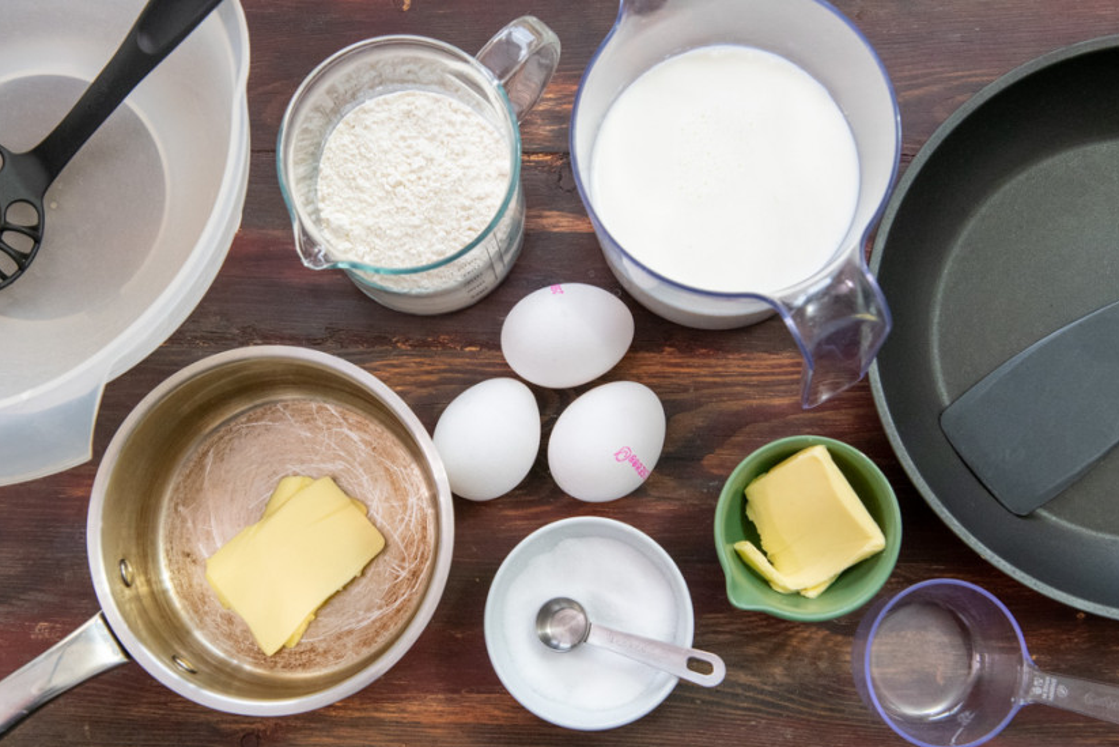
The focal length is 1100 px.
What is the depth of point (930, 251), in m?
0.486
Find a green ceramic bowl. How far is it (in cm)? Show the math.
Pixel: (850, 578)
Edge pixels: (719, 561), (898, 506)
Size in the image = √((898 - 719)² + (561 - 506)²) = 187 px
Actual size ≈ 7.7 cm
Distance from the camera = focal length × actual size / size in the image = 1100 × 7.7 / 187 = 45.3 cm
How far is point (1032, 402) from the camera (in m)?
0.471
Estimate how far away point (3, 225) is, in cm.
47.7
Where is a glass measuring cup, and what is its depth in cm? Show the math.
Pixel: (434, 74)
Edge pixels: (356, 285), (522, 17)
Size in the image = √((522 - 356)² + (285 - 17)²) = 315 px
Actual size ≈ 13.2 cm
Distance from the camera = focal length × actual size / size in the image = 1100 × 13.2 / 315 = 46.1 cm
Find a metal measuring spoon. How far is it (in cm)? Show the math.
Pixel: (649, 652)
Edge pixels: (537, 615), (724, 674)
Size in the image = √((724 - 537)² + (674 - 615)²) = 196 px
Actual size ≈ 8.3 cm
Distance from the camera = focal length × actual size / size in the image = 1100 × 8.3 / 196 = 46.6 cm
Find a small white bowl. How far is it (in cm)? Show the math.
Pixel: (608, 600)
Edge pixels: (559, 725), (611, 519)
Size in the image = √((611 - 559)² + (725 - 519)²) = 212 px
Actual size ≈ 9.3 cm
Distance from the camera = focal length × actual size / size in the image = 1100 × 9.3 / 212 = 48.3 cm
